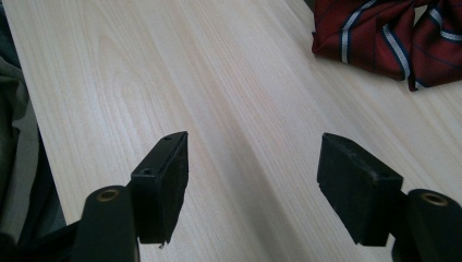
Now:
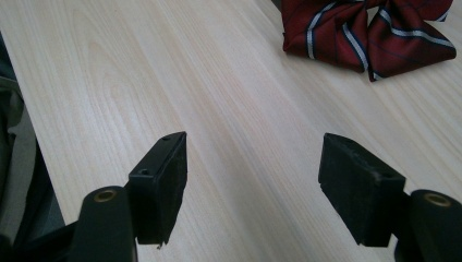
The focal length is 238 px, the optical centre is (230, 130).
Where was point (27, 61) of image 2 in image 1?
[34, 54]
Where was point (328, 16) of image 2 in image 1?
[368, 15]
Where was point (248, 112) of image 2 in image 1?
[271, 120]
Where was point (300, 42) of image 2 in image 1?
[333, 43]
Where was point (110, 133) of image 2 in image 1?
[119, 137]
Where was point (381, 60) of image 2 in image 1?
[426, 67]
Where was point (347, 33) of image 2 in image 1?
[387, 35]
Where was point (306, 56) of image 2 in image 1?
[338, 60]
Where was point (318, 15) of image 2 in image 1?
[356, 14]
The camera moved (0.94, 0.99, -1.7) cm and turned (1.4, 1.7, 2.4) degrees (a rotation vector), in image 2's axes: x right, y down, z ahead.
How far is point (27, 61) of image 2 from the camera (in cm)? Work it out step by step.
In image 1: (34, 54)
Lens distortion: small
Corrected for the turn = (34, 54) rotated by (-1.4, -1.7, -2.4) degrees = (20, 67)
Parallax in x = 20 - 27 = -7 px, too small to triangulate
Depth by eye: about 20.8 cm
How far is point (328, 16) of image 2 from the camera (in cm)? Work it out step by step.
In image 1: (368, 15)
Lens distortion: small
Corrected for the turn = (368, 15) rotated by (-1.4, -1.7, -2.4) degrees = (353, 19)
Parallax in x = 353 - 328 = 25 px
Pixels from centre = 353 - 230 = 123 px
Depth = (focal length * move right - pixels from centre * move ahead) / parallax = (238 * 0.94 - 123 * (-1.7)) / 25 = (223.72 - (-209.1)) / 25 = 432.82 / 25 = 17.3 cm
